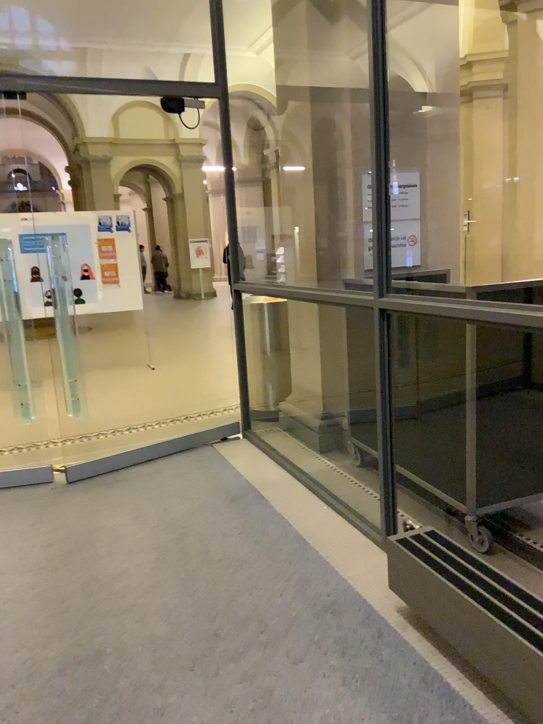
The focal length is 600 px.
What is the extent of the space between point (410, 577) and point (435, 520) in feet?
3.69

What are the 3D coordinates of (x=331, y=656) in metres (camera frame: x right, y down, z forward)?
(0.21, 1.03, 2.04)

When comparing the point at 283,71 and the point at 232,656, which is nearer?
the point at 232,656

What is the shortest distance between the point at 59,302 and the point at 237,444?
63.1 inches

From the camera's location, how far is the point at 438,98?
4.03m

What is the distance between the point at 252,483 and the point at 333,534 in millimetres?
840

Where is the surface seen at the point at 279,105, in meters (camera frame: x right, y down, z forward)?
(0.07, -1.75, 4.21)

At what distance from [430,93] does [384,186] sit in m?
2.00

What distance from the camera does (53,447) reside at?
441 cm

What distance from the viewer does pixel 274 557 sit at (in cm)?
272

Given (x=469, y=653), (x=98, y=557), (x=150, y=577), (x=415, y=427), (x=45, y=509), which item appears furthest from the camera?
(x=45, y=509)

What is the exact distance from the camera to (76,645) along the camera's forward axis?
7.15 feet

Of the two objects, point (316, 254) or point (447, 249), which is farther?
point (447, 249)

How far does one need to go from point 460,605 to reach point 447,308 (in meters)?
0.97

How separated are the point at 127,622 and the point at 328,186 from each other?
274 centimetres

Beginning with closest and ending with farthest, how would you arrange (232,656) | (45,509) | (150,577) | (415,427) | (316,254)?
(232,656), (150,577), (415,427), (45,509), (316,254)

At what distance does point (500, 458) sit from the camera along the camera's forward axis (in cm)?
273

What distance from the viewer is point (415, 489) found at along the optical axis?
10.8 ft

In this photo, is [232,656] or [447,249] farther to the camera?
[447,249]

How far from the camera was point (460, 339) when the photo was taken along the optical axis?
2.66 metres

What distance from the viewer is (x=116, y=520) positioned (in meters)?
3.20

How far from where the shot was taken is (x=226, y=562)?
2689 mm

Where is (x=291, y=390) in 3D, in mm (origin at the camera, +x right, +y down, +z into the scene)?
(160, 277, 4578)
